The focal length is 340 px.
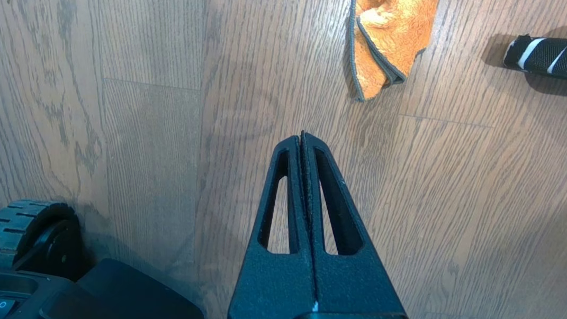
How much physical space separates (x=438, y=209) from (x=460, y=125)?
12.2 cm

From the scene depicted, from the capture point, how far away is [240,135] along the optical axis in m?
0.45

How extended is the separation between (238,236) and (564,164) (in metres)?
0.45

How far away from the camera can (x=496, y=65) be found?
0.41 meters

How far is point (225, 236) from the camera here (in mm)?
502

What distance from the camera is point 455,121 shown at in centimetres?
43.7

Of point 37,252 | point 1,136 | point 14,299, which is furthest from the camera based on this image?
point 1,136

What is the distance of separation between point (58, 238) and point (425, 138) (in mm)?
492

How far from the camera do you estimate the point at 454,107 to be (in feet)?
1.41

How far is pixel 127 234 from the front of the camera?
0.51 metres

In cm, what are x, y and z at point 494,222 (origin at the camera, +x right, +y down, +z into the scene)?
(29.8, 8.9, 48.9)

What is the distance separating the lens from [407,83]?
42.0cm

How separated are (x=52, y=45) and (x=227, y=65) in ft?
0.72

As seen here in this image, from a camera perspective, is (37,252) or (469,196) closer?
(37,252)

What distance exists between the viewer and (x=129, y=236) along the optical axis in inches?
19.96

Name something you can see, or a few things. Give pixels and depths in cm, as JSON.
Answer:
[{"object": "cloth", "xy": [390, 26], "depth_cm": 34.0}]

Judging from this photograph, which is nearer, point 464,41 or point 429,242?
point 464,41

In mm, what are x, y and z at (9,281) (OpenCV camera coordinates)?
(-274, 122, 328)
